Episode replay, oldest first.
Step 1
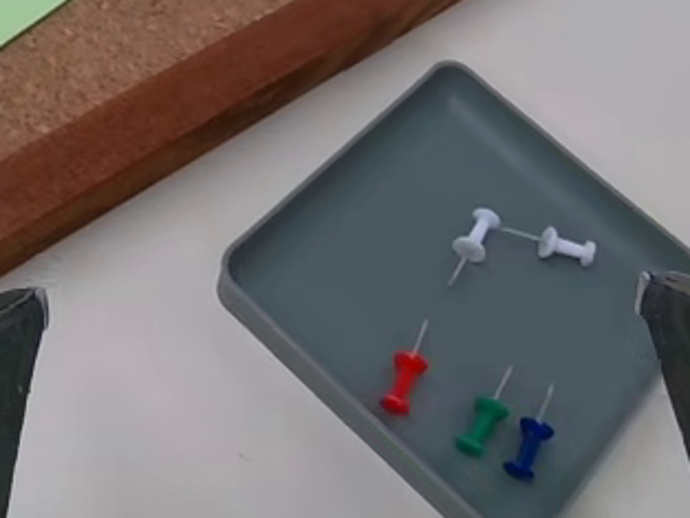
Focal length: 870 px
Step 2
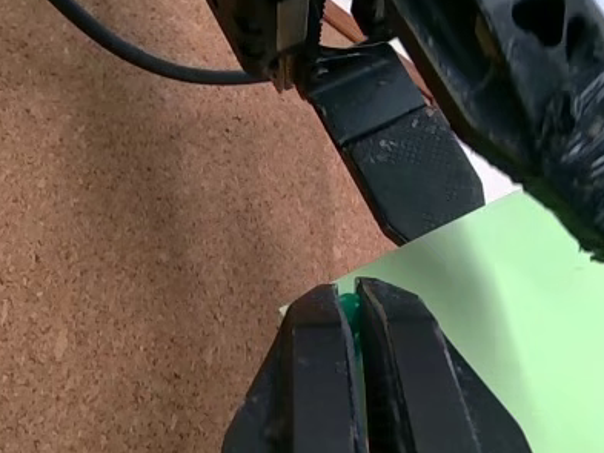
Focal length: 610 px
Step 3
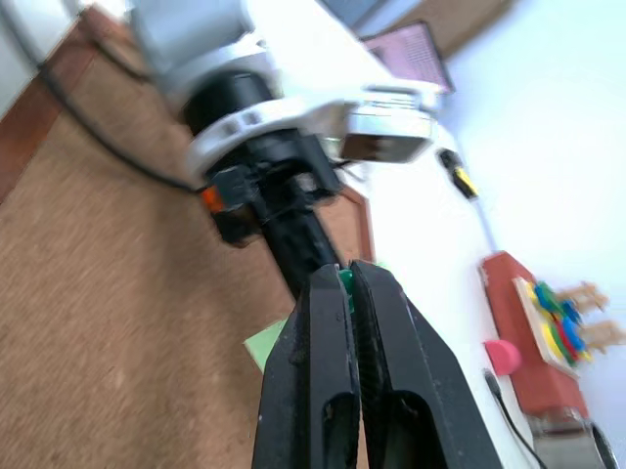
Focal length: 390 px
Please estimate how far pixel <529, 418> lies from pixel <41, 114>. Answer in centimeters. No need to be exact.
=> 61
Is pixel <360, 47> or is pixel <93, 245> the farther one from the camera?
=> pixel <360, 47>
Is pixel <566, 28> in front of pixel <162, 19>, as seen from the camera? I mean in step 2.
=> yes
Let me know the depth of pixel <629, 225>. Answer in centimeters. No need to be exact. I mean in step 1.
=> 23
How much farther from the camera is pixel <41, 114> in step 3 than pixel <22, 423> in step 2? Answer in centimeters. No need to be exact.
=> 6
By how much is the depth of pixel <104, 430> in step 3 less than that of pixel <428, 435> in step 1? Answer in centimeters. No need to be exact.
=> 4
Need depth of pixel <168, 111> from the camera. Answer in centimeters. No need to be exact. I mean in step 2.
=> 23
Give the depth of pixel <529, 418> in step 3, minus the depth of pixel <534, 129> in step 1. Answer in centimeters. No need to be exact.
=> 27
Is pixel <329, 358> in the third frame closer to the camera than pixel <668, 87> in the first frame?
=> yes
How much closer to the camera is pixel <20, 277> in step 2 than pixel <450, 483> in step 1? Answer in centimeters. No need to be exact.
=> 3
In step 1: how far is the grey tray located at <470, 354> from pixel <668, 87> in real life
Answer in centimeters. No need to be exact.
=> 12
